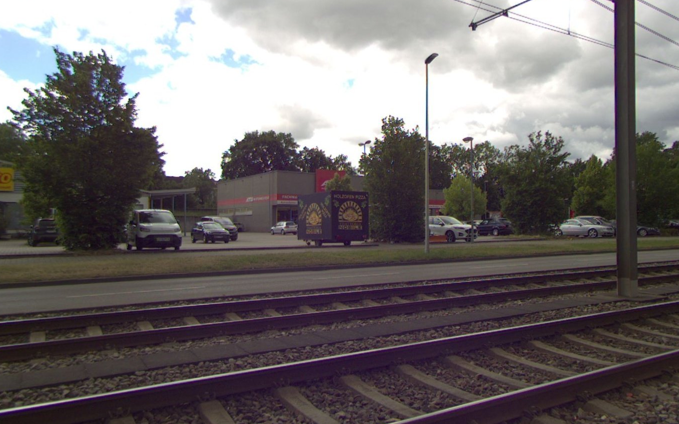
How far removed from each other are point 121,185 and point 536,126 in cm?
3017

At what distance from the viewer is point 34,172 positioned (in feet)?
61.1

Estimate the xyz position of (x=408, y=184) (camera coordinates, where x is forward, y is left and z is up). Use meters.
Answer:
(28.64, -3.99, 1.51)

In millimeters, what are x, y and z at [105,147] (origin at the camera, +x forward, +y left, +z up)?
(20658, 10058, 2662)

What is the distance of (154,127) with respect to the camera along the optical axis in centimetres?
1923

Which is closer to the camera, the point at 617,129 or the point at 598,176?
the point at 617,129

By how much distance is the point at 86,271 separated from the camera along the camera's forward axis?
44.7 ft

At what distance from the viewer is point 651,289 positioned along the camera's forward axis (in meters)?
9.40

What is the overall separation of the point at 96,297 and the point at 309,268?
772 centimetres

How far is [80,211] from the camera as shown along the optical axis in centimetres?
1871

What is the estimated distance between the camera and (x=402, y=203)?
27.7m

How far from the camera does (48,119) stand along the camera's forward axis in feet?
60.7

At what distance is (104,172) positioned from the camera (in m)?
17.5

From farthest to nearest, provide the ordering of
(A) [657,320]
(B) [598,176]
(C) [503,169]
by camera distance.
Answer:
(B) [598,176]
(C) [503,169]
(A) [657,320]

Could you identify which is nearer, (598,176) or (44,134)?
(44,134)

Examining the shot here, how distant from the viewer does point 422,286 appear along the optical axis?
32.7 ft

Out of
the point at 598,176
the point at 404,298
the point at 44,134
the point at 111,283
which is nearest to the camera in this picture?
the point at 404,298

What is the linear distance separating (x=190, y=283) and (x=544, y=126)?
32151mm

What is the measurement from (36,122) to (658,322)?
61.5ft

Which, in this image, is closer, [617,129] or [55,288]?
[617,129]

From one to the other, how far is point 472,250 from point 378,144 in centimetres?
898

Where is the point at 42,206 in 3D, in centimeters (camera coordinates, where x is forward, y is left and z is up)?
(3214, 1995, 39)

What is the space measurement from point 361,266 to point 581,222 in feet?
95.8
